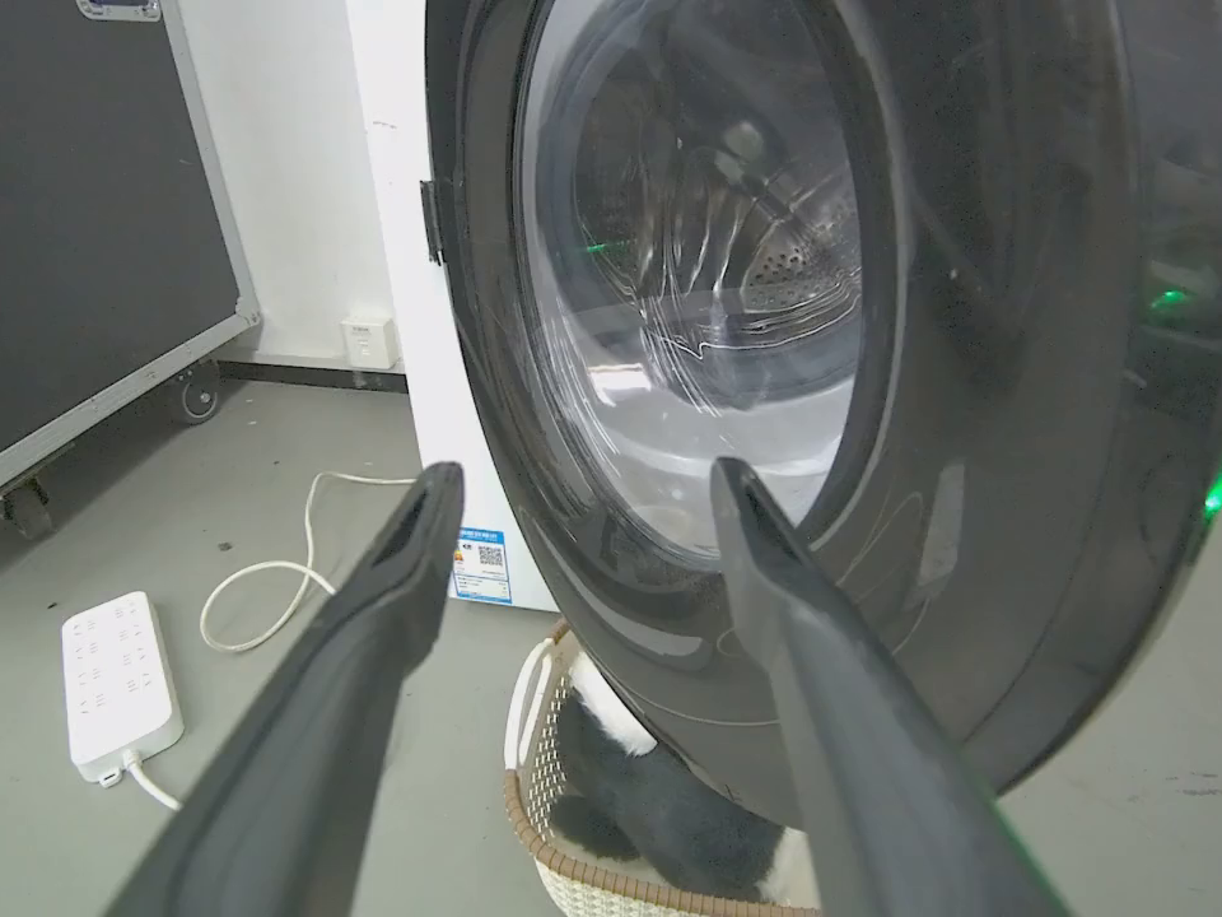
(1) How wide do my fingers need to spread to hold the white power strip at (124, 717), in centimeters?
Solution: 10.6 cm
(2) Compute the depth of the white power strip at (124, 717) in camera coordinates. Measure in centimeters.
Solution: 61.7 cm
